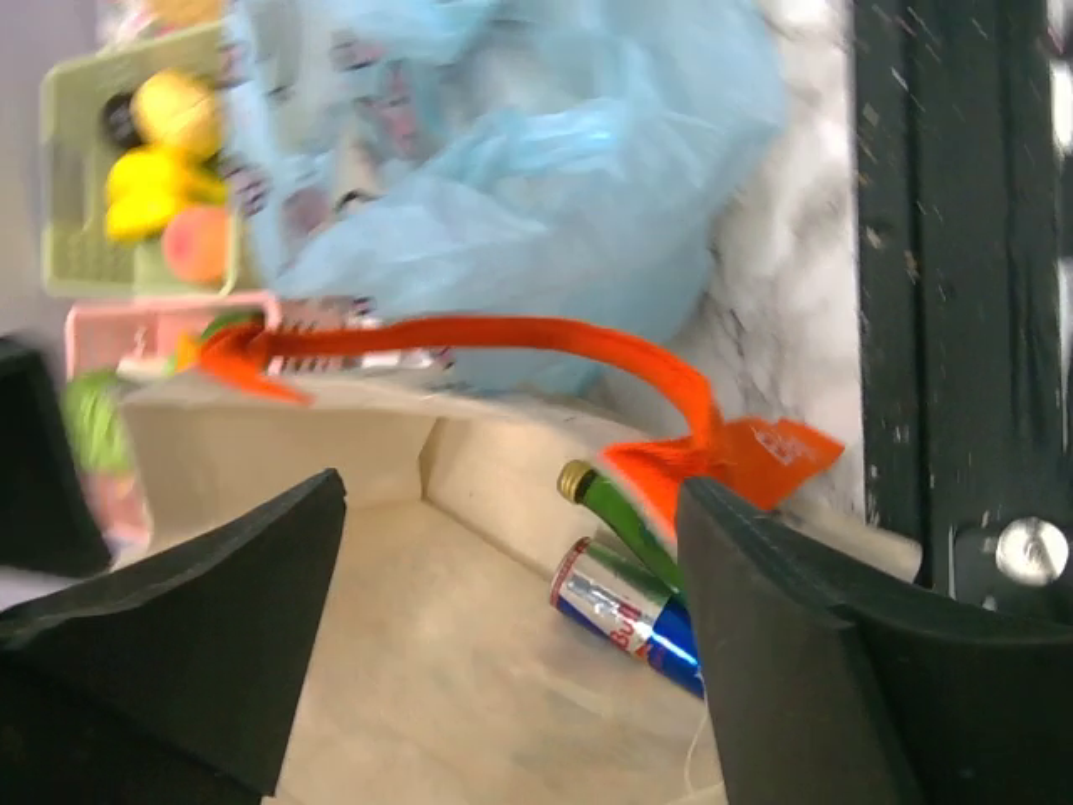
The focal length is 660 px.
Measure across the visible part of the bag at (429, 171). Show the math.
True size ≈ 26.0 cm
Edge pixels: (227, 171), (748, 171)
Apparent size = 748 - 227 = 521 px
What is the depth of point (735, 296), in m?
0.404
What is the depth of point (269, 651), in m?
0.108
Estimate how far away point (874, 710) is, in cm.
6.4
